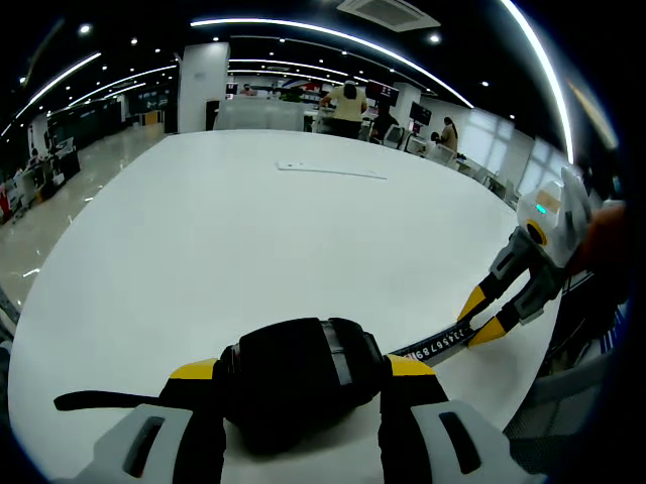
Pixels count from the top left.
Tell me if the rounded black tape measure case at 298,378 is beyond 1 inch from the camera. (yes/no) Yes
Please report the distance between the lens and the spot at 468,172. 142.5 inches or so.
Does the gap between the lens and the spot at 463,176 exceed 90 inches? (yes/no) No
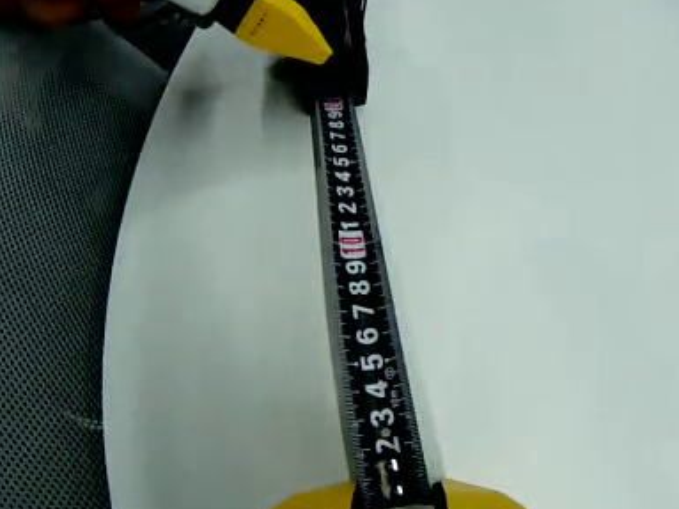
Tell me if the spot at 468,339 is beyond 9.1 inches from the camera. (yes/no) No
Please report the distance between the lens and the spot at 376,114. 8.4 inches or so.
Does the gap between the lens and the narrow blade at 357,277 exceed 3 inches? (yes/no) Yes
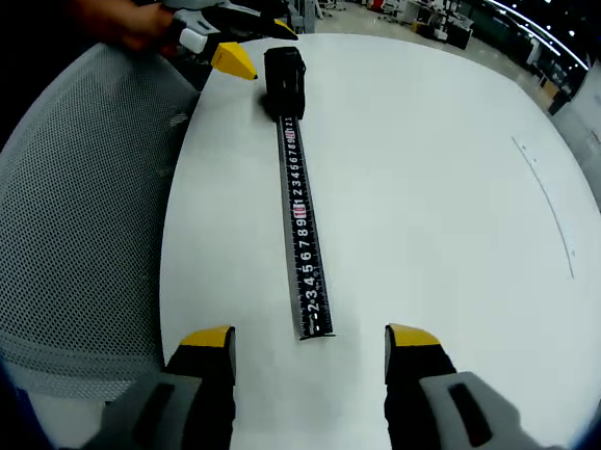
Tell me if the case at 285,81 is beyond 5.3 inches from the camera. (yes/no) Yes
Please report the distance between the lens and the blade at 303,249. 6.9 inches or so.
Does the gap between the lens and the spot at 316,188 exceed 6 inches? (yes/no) Yes
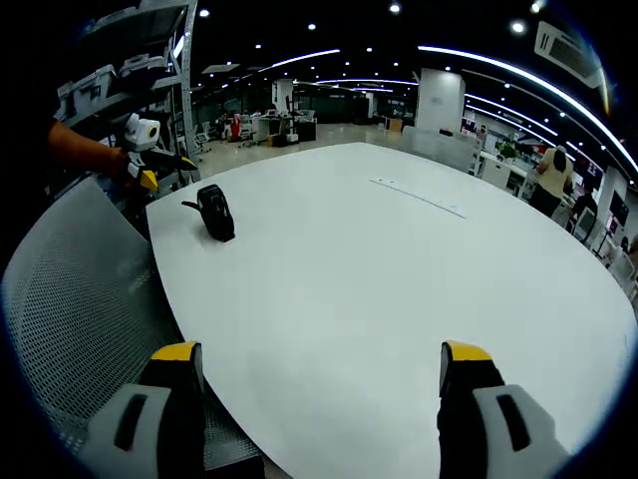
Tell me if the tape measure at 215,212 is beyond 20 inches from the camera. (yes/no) No
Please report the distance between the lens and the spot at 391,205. 18.7 inches or so.
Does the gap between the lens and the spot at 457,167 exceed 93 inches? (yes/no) No
